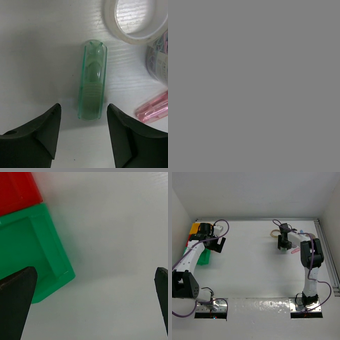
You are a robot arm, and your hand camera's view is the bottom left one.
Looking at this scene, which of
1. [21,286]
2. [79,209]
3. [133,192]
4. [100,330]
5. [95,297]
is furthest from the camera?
[100,330]

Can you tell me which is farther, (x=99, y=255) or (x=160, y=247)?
(x=99, y=255)

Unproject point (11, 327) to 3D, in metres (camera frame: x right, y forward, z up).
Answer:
(-0.040, 0.116, -0.040)

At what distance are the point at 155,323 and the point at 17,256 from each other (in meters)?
0.27

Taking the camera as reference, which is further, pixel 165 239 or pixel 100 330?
pixel 100 330

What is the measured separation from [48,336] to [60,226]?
0.742 ft

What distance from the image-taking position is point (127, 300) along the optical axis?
0.33m

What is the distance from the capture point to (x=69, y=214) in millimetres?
302

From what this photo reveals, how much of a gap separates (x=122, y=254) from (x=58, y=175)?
150 millimetres

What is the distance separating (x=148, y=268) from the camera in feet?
1.00

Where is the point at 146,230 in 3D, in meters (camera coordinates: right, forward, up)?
(0.092, 0.283, 0.037)

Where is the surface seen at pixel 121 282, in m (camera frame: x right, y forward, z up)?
(0.061, 0.324, -0.044)

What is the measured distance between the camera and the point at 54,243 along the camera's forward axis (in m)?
0.29

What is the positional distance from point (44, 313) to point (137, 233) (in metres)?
0.23

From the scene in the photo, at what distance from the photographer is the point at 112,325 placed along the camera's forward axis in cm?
35.9

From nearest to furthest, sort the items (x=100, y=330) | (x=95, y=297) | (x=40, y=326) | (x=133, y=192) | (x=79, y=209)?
(x=133, y=192) → (x=79, y=209) → (x=95, y=297) → (x=100, y=330) → (x=40, y=326)

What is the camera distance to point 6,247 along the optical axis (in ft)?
1.15

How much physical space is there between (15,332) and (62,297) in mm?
241

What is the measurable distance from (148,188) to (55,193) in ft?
0.44

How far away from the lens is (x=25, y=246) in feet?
1.12

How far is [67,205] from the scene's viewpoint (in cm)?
29.8

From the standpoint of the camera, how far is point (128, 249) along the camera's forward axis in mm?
301

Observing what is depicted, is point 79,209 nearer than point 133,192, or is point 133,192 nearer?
point 133,192
